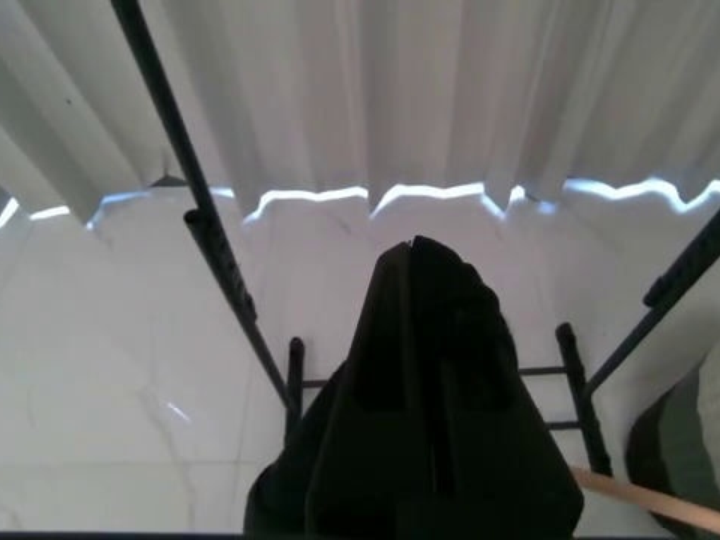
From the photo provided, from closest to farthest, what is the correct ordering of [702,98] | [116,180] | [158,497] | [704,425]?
[704,425], [158,497], [702,98], [116,180]

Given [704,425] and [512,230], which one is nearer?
[704,425]

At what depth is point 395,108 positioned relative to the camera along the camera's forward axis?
1.38 meters

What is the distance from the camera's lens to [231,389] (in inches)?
49.51

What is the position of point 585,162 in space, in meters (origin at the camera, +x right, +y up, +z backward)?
(0.739, 0.350, -1.562)

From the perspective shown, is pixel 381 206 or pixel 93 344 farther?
pixel 381 206

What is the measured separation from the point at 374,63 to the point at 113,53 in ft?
2.21

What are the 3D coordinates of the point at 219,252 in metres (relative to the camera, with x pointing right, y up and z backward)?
(-0.190, 0.023, -0.669)

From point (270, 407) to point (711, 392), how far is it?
36.96 inches

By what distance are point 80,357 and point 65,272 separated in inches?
12.35

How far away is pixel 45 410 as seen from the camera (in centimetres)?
124.5

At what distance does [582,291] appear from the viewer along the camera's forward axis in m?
1.38

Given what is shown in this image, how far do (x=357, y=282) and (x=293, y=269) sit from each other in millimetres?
201

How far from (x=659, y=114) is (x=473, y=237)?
0.61m

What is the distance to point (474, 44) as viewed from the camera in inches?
47.09

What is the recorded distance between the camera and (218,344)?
4.368ft

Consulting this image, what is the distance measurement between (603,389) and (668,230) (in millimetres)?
628

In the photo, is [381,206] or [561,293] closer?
[561,293]

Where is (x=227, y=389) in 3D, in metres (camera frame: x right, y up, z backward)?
(-0.339, -0.308, -1.258)

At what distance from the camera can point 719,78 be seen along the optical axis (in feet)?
4.17

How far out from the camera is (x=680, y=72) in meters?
1.22

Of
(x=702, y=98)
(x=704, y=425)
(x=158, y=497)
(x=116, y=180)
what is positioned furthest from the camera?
(x=116, y=180)

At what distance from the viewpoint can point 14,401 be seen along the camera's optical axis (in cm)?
126.1
